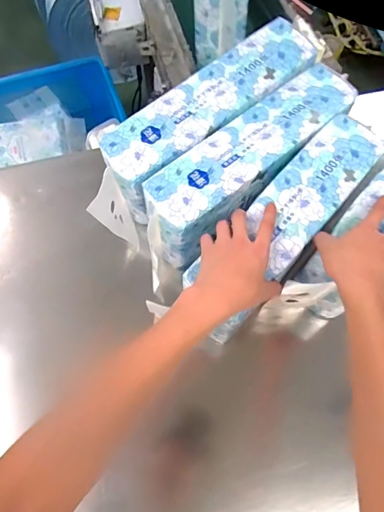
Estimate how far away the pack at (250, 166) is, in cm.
61.7
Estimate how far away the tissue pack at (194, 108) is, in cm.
59.8
